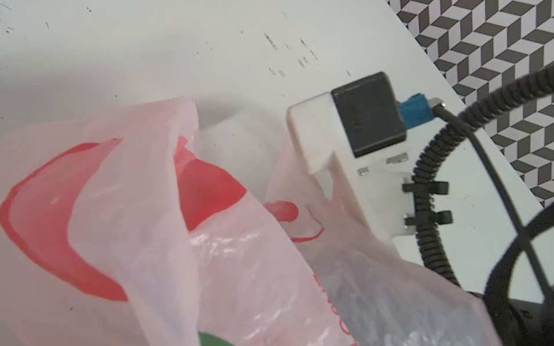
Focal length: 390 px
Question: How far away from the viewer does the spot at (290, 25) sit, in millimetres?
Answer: about 500mm

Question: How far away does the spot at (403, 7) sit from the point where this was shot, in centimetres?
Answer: about 74.3cm

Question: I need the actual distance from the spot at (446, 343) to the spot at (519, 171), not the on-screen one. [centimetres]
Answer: about 70.6cm

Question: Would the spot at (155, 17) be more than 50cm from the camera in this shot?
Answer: no

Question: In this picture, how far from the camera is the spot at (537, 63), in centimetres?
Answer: about 68.2cm

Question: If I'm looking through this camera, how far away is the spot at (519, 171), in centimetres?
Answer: about 75.9cm

